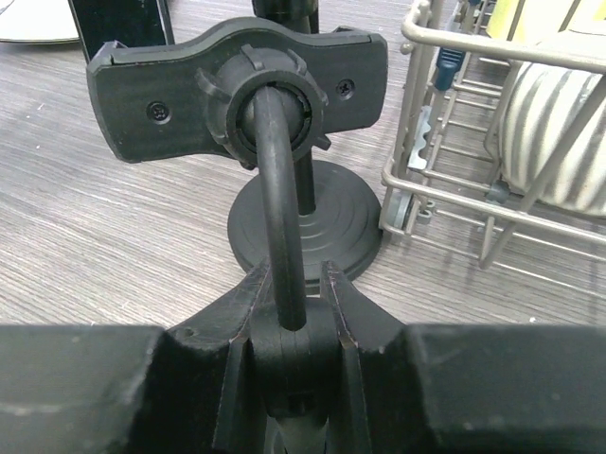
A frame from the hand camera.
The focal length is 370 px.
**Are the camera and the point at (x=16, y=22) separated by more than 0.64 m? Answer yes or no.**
no

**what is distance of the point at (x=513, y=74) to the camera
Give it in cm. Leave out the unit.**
18.4

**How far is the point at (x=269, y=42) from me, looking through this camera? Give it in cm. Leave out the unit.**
9.2

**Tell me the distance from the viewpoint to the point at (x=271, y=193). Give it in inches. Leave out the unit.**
3.1

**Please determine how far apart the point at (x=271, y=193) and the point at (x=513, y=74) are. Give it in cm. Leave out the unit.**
16.8

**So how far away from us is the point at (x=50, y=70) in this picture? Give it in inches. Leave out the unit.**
16.7

